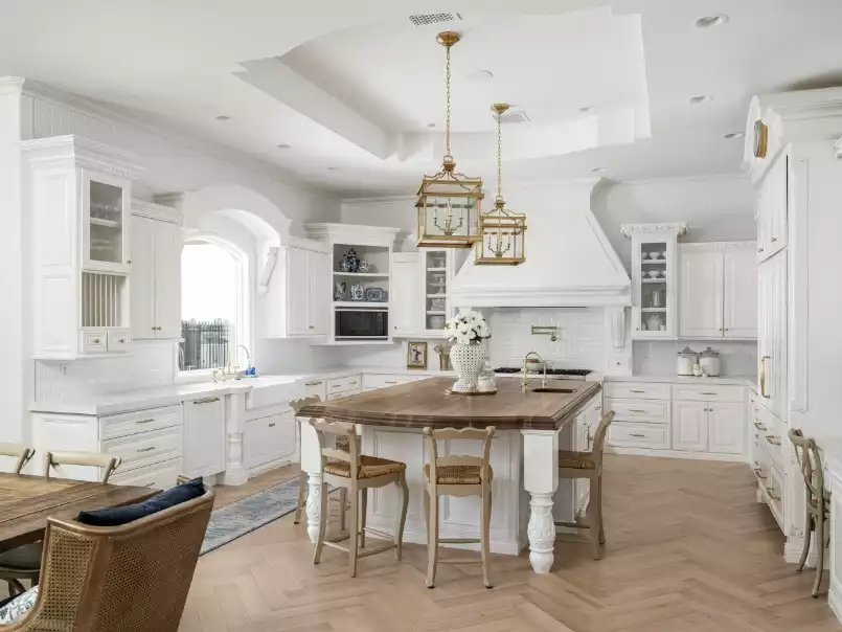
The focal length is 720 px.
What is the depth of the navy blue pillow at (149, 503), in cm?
223.0
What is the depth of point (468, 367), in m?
5.035
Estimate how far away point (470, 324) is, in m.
4.902
